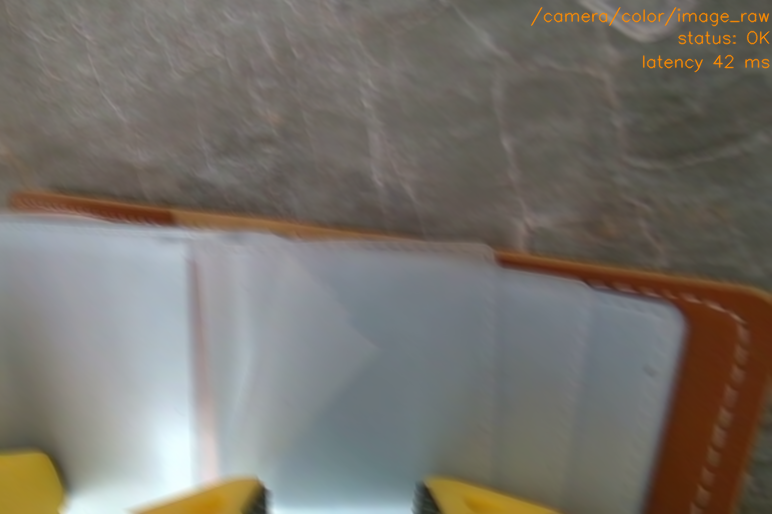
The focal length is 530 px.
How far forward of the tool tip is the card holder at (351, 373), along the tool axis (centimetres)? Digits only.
0.6

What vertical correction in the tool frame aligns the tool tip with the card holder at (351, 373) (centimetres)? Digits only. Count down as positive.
-2.2

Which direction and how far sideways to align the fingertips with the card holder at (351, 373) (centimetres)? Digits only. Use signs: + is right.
0.1

